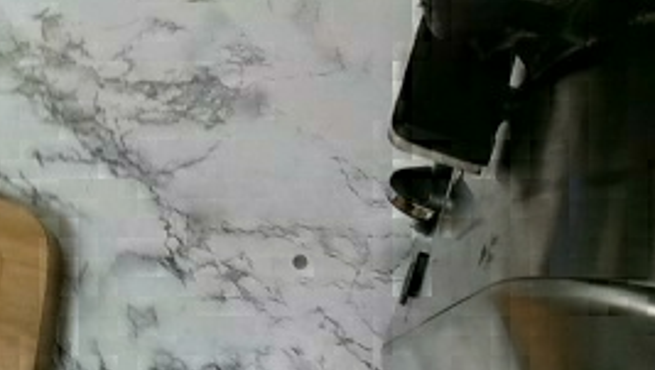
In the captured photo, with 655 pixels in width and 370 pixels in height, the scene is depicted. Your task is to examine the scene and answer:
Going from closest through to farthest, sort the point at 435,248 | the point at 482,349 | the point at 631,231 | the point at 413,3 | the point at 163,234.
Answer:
the point at 631,231
the point at 482,349
the point at 435,248
the point at 163,234
the point at 413,3

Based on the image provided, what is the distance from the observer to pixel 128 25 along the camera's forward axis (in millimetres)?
337

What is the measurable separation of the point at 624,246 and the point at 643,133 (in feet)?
0.075

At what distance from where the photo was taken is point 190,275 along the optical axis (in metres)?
0.303

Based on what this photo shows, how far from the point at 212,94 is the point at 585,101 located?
0.205m

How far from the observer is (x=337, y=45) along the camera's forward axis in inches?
13.47

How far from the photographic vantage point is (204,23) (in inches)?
13.38

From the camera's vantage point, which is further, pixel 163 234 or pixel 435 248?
pixel 163 234

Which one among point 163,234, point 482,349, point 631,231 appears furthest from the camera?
point 163,234

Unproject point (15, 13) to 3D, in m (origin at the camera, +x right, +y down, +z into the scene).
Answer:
(-0.133, -0.073, 0.334)

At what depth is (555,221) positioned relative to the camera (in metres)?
0.147

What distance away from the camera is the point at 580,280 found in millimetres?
138

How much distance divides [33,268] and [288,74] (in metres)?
0.130

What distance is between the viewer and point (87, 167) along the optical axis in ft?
1.032

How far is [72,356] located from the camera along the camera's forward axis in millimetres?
290

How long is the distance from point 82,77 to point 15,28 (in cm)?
3.6

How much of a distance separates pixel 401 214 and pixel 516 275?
16.8cm

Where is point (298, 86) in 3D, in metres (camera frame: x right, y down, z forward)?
(-0.013, -0.043, 0.334)

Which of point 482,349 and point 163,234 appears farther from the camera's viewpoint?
point 163,234

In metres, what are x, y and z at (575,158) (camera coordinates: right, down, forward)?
(0.050, -0.005, 0.150)

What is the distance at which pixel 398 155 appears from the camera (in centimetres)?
32.7

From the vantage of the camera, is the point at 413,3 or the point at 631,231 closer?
the point at 631,231
